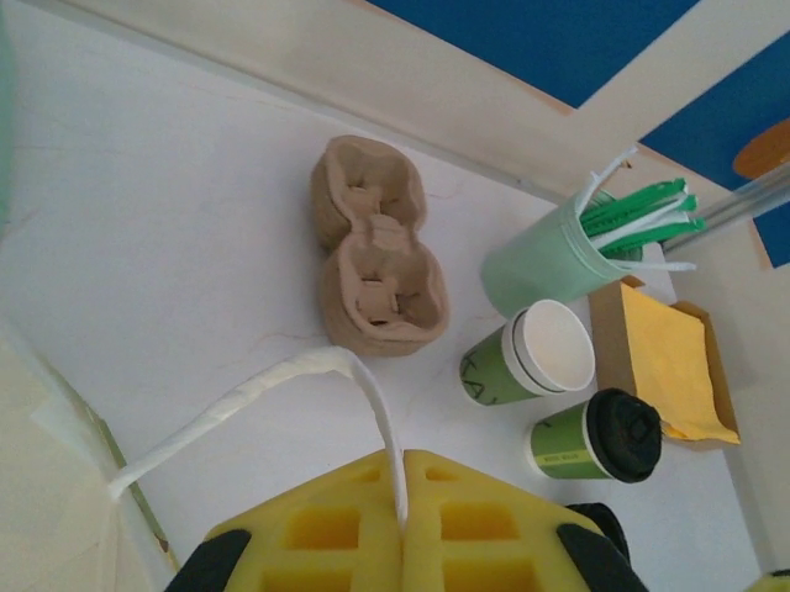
longest extent of the cup located at (605, 437) ... 13.2 cm
